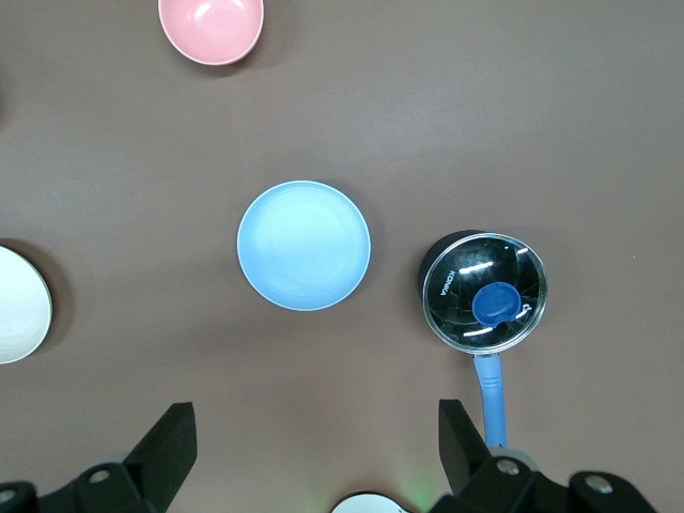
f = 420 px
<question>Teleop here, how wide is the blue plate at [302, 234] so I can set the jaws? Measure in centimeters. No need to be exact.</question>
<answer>20 centimeters.</answer>
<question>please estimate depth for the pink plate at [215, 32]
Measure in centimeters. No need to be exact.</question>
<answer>57 centimeters.</answer>
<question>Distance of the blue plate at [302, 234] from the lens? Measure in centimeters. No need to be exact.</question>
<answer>64 centimeters.</answer>
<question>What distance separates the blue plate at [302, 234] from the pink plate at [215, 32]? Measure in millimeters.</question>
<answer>310 millimeters.</answer>
